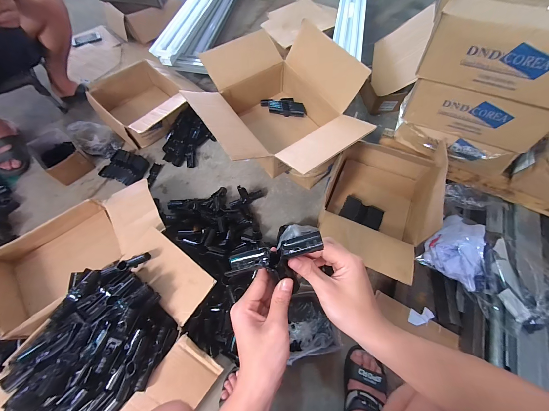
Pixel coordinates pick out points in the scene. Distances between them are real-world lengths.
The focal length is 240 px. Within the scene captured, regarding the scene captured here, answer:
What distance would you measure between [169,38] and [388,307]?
129.2 cm

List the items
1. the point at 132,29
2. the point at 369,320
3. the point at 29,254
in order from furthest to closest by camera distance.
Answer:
the point at 132,29, the point at 29,254, the point at 369,320

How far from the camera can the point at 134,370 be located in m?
0.522

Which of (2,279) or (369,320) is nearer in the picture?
(369,320)

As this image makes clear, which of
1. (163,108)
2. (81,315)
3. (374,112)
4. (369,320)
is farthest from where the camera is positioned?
(374,112)

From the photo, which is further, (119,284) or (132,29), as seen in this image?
(132,29)

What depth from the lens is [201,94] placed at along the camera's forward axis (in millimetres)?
710

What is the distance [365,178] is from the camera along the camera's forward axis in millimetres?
882

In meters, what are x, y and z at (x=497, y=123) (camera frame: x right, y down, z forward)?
(0.542, -0.200, 0.582)

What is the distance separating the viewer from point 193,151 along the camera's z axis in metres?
1.000

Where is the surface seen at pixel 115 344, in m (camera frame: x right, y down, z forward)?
(-0.341, 0.300, 0.514)

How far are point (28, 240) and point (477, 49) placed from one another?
50.44 inches

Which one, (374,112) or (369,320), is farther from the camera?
(374,112)

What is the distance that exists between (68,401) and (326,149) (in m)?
0.801

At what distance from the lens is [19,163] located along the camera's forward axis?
3.205 feet

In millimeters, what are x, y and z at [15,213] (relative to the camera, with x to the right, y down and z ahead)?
(-954, 29, 879)

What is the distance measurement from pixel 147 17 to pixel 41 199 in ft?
3.496

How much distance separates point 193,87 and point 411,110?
93.2 centimetres

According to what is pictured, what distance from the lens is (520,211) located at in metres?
0.753

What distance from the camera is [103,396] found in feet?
1.731

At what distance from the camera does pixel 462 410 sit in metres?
0.250

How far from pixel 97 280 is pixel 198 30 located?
3.916 ft

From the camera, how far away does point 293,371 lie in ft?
2.181
